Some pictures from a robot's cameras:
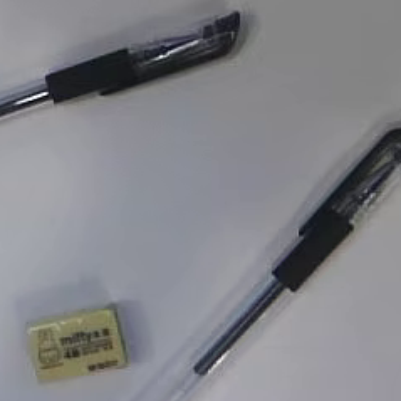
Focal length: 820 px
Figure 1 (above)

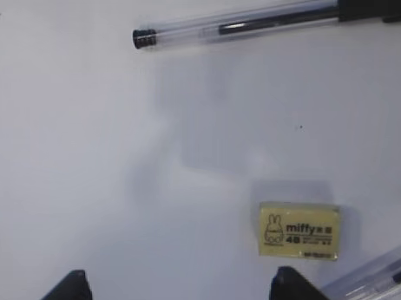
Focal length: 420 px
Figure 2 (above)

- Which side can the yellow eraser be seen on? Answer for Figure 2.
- Right.
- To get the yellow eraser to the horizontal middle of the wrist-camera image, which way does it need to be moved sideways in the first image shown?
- Right.
